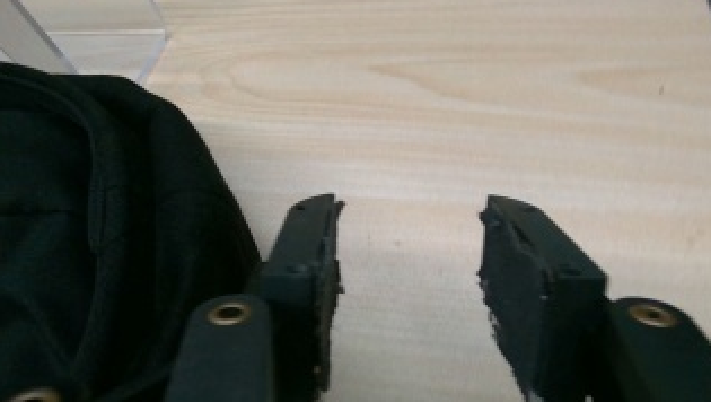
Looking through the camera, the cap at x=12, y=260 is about 12.6 cm away.
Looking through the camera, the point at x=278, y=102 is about 22.0 cm away.
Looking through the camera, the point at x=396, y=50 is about 22.7 cm away.
